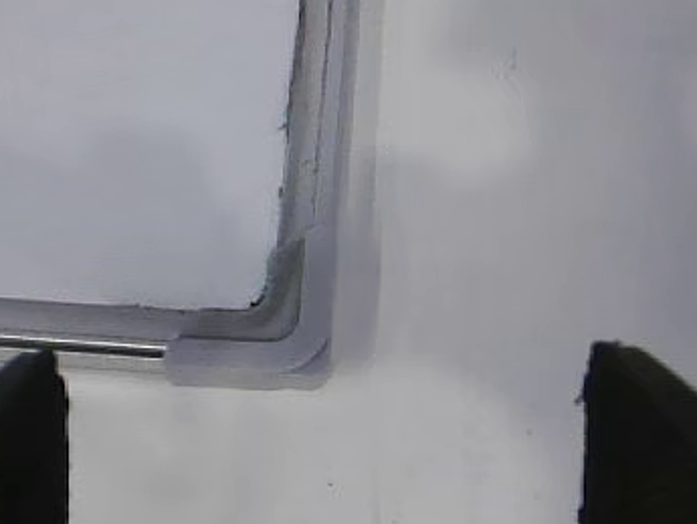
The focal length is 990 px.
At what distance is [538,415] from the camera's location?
29.2 centimetres

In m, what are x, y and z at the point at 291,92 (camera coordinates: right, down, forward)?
(-0.019, -0.056, 0.326)

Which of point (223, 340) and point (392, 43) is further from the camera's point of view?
point (392, 43)

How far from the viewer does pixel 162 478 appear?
11.04 inches

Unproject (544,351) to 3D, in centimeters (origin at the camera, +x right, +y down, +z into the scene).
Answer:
(5.9, 2.6, 30.1)

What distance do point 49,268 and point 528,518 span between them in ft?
0.515

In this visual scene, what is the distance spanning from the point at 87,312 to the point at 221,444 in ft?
0.178

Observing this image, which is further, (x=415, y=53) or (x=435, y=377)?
(x=415, y=53)

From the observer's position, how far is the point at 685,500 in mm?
93

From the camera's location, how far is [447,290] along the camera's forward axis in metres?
0.307

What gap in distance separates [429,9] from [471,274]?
10.3cm

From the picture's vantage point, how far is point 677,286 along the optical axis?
1.020ft

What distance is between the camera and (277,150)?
318 mm

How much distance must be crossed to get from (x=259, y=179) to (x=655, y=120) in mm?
136

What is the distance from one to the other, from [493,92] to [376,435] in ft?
0.412

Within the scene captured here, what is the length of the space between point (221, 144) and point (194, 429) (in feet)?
0.300

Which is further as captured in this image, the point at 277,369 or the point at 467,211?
the point at 467,211

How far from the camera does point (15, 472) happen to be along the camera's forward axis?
0.103 meters

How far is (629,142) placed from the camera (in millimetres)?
331

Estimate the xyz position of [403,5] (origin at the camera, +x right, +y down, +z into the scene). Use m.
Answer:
(0.020, -0.092, 0.350)

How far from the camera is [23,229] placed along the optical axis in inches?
11.96
